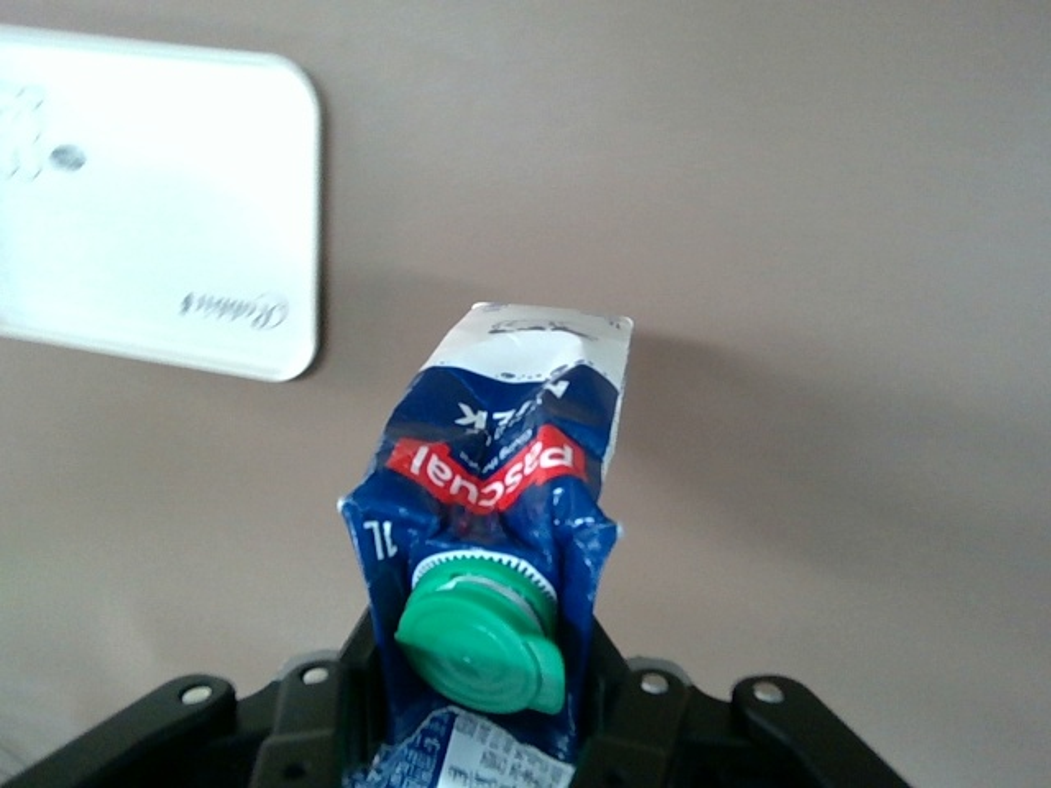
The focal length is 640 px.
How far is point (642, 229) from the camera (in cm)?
40.4
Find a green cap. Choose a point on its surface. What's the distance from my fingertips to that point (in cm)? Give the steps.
Where the fingertips would meet: at (487, 627), depth ≈ 16.4 cm
Green cap: at (477, 627), depth ≈ 11.6 cm
Ahead = object depth - fingertip depth = 11.6 - 16.4 = -4.8 cm
Right of the fingertips ≈ 0.1 cm
Down from the fingertips ≈ -1.8 cm
Total distance = √(ahead² + right² + down²) = √((-4.8)² + 0.1² + (-1.8)²) = 5.1 cm
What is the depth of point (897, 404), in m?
0.41
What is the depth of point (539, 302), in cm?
43.1
